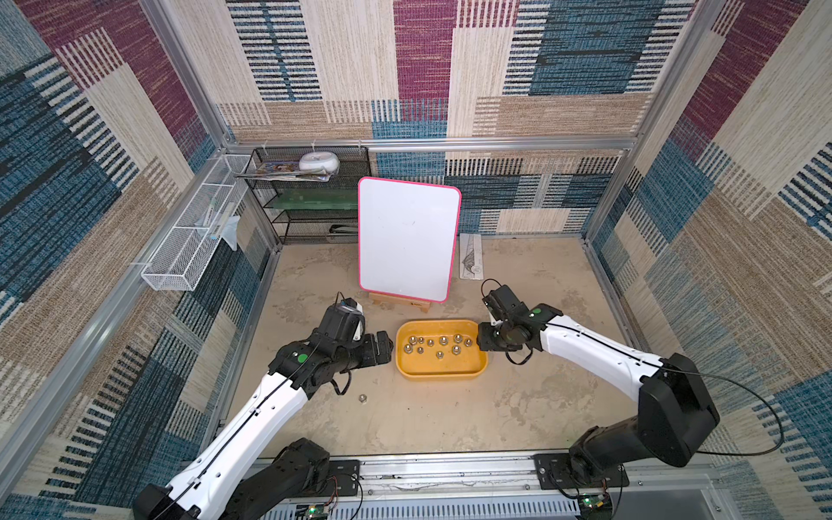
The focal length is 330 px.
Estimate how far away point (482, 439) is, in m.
0.802
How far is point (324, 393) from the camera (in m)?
0.875
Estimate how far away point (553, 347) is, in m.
0.588
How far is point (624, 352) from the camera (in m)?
0.495
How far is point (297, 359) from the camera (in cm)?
51.2
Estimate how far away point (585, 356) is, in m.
0.528
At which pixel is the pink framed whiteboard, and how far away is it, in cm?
(405, 224), 90.8 cm
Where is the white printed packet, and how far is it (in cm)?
(471, 243), 120.4 cm
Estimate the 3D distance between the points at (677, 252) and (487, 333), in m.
0.543
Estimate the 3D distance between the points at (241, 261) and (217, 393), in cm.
39.5
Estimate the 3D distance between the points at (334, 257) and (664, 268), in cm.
101.2
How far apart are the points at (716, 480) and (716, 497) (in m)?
0.045
